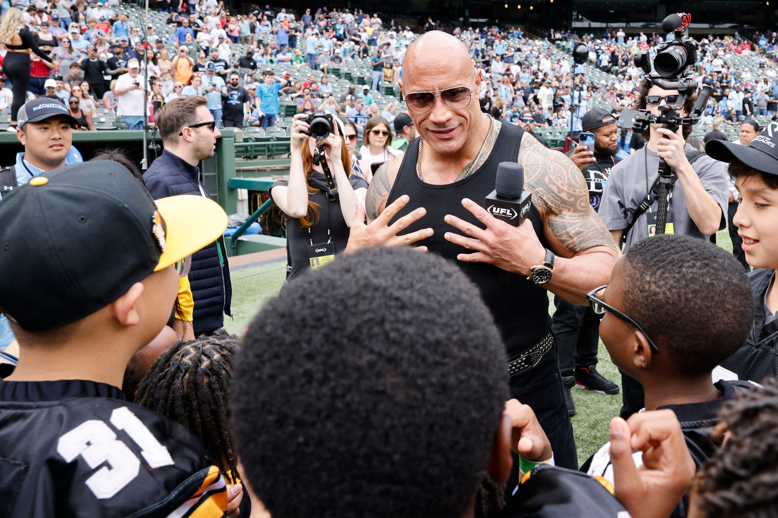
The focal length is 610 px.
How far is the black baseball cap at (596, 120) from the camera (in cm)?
521.5
